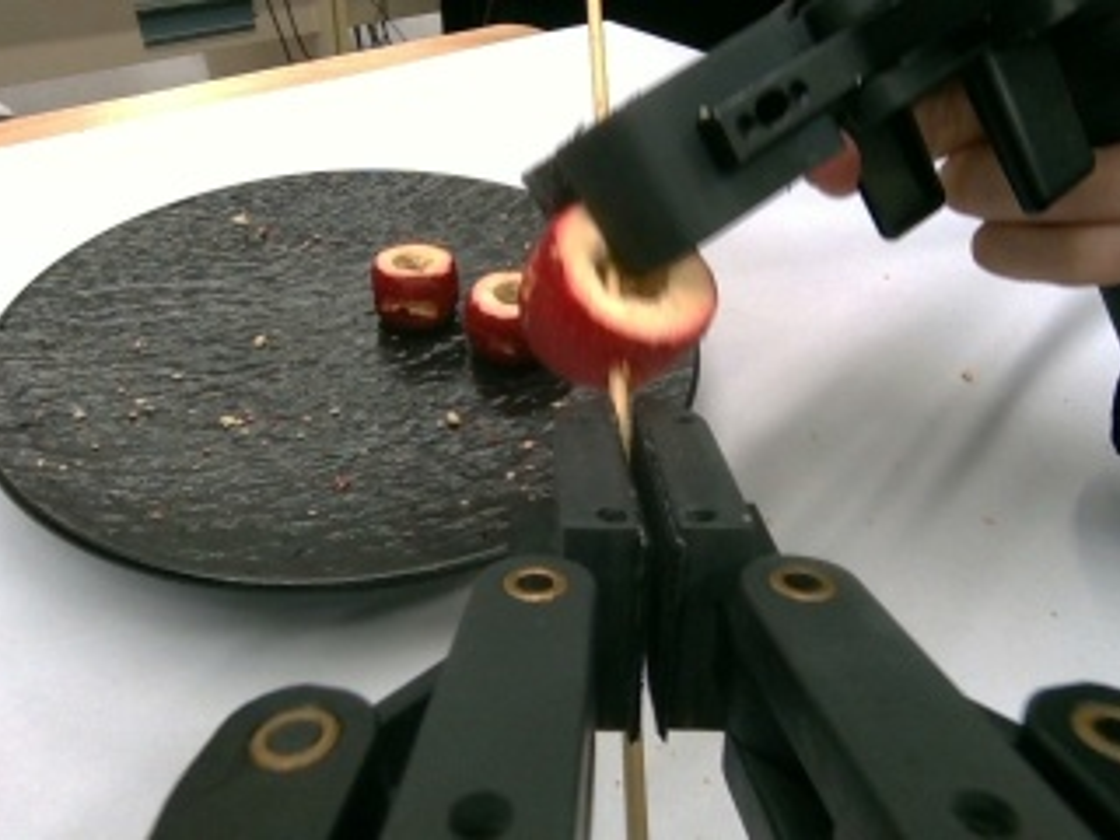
object width the red hollowed fruit slice @ (414, 271): 1.1 inches
sensor-to-red hollowed fruit slice @ (414, 271) distance: 9.9 inches
the black slate plate depth (from camera): 8.2 inches
direct distance the black slate plate @ (215, 428)–the red hollowed fruit slice @ (414, 271): 3.2 inches
